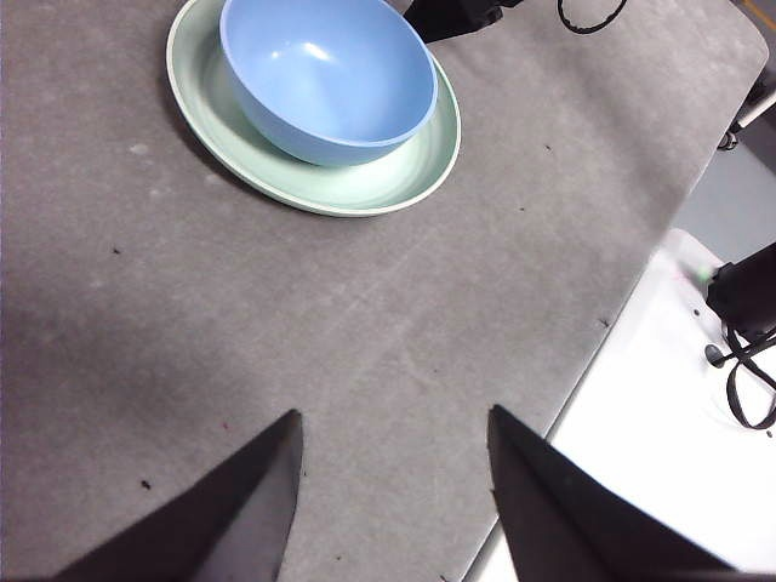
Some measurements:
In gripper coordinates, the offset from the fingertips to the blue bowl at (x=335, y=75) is 0.046 meters left, 0.078 meters up and 0.326 meters forward.
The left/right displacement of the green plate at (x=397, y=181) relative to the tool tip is 0.001 meters left.
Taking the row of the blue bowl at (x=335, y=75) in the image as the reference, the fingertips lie below it.
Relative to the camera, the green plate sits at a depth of 0.386 meters.
